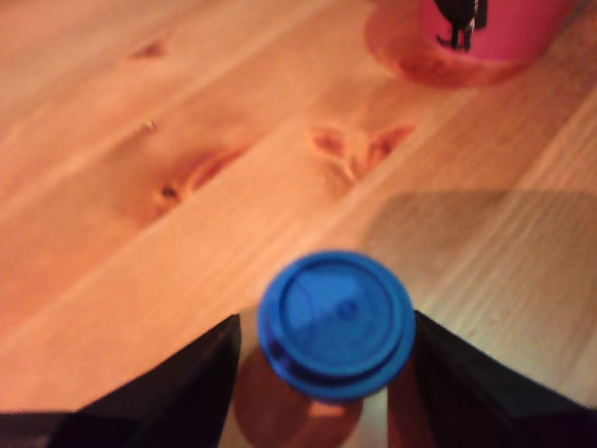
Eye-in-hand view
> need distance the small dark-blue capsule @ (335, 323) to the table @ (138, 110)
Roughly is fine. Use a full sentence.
A string stretched from the small dark-blue capsule @ (335, 323) to the table @ (138, 110) would measure 0.15 m.
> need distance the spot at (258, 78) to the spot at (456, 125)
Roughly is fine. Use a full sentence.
A string stretched from the spot at (258, 78) to the spot at (456, 125) would measure 0.10 m.
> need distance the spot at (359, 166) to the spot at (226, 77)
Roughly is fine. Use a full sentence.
A string stretched from the spot at (359, 166) to the spot at (226, 77) would measure 0.08 m.
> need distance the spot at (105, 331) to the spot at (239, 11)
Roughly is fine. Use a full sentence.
A string stretched from the spot at (105, 331) to the spot at (239, 11) would measure 0.19 m.
